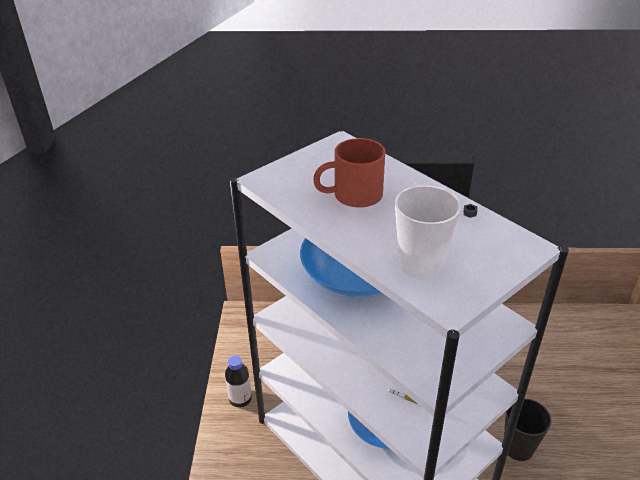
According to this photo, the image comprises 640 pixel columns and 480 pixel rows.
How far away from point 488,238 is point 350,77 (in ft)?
13.054

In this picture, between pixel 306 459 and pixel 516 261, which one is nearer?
pixel 516 261

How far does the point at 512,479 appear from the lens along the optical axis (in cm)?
132.6

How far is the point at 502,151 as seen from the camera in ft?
12.747

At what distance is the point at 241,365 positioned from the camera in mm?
1413

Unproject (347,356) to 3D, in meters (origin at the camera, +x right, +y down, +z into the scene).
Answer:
(0.049, 0.209, 1.157)

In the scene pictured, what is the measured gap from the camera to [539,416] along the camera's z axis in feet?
4.411

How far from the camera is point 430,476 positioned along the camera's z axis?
95.6cm

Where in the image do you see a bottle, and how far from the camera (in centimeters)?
(238, 382), 141.8 centimeters

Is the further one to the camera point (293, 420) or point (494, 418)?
point (293, 420)

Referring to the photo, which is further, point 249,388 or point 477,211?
point 249,388

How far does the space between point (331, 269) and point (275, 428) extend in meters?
0.494

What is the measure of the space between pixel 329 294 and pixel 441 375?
0.288 meters

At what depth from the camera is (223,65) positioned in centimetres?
490.3

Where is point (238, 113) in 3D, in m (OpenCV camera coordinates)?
(-0.544, -0.844, 4.304)

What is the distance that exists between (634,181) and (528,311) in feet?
7.647

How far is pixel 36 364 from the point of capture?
2.645 metres

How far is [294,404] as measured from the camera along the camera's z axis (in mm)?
1269
